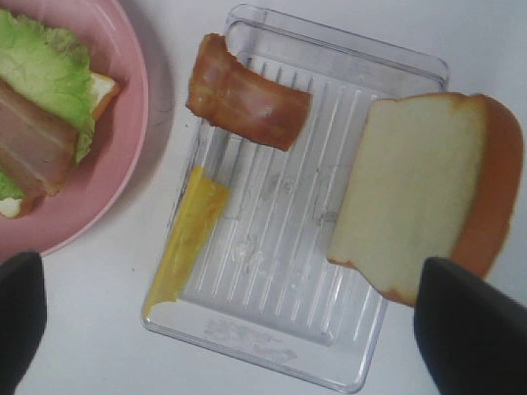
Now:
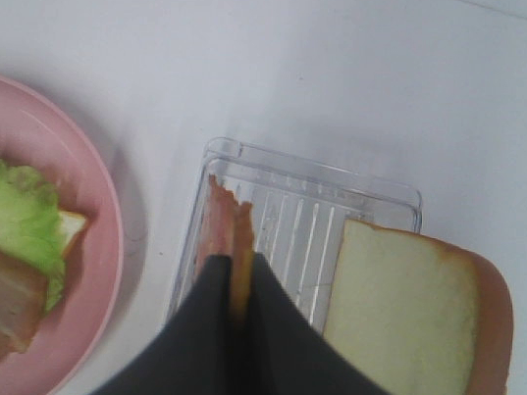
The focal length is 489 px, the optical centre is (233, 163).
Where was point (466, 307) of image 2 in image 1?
[472, 143]
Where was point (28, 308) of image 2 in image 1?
[60, 158]
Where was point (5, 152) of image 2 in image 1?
[45, 21]
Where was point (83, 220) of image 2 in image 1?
[113, 83]
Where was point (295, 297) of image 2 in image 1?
[314, 174]
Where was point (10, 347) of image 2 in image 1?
[42, 191]
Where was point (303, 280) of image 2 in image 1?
[322, 159]
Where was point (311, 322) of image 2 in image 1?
[327, 201]
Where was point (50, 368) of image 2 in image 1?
[80, 219]
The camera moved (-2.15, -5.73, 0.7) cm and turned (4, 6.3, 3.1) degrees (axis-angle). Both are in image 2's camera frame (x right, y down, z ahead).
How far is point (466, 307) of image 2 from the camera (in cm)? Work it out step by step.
Same point in image 1: (472, 143)
Lens distortion: small
Corrected for the turn = (472, 143) rotated by (-4, -6.3, -3.1) degrees = (408, 166)
Parallax in y = 166 − 307 = -141 px
Pixels from centre = 166 − 163 = 3 px
Depth = (focal length × move down − pixels from centre × move ahead) ÷ parallax = (489 × (-5.73) − 3 × 0.7) ÷ (-141) = (-2801.97 − 2.1) ÷ (-141) = -2804.07 ÷ (-141) = 19.9 cm
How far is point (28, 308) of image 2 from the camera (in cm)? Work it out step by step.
Same point in image 1: (60, 158)
Lens distortion: small
Corrected for the turn = (60, 158) rotated by (-4, -6.3, -3.1) degrees = (-3, 204)
Parallax in y = 204 − 308 = -104 px
Pixels from centre = 204 − 163 = 41 px
Depth = (focal length × move down − pixels from centre × move ahead) ÷ parallax = (489 × (-5.73) − 41 × 0.7) ÷ (-104) = (-2801.97 − 28.7) ÷ (-104) = -2830.67 ÷ (-104) = 27.2 cm
